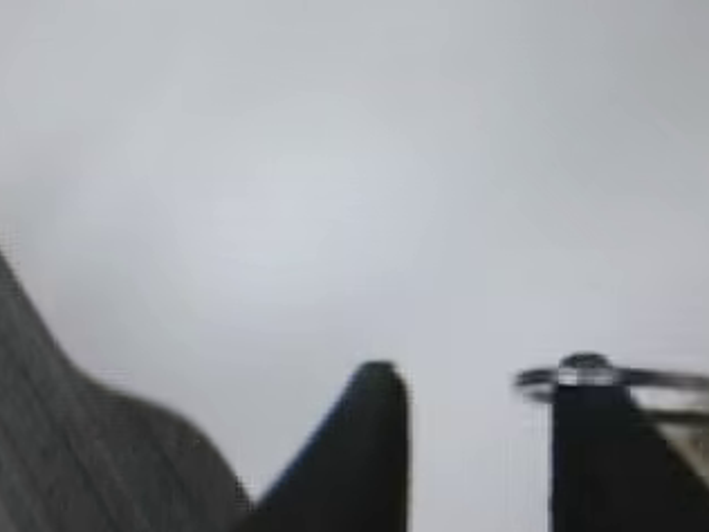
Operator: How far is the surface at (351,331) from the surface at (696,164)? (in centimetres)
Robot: About 8.3cm
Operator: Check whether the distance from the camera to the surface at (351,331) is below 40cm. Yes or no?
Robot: Yes
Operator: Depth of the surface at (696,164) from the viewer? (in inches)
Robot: About 7.7in
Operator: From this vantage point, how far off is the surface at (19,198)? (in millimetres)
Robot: About 303mm
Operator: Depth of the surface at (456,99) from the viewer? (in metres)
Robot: About 0.227m
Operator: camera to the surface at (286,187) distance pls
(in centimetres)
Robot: About 25.4cm
